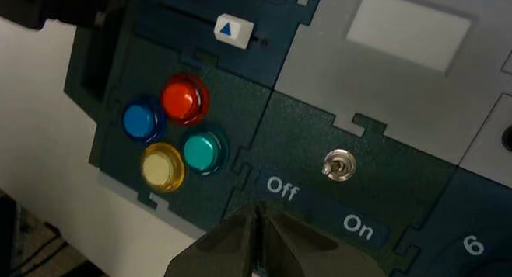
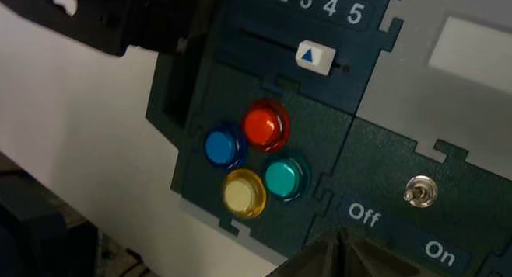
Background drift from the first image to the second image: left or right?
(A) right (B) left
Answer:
(A) right
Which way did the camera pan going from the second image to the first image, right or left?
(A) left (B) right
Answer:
(B) right
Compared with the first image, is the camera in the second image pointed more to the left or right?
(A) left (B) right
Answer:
(A) left
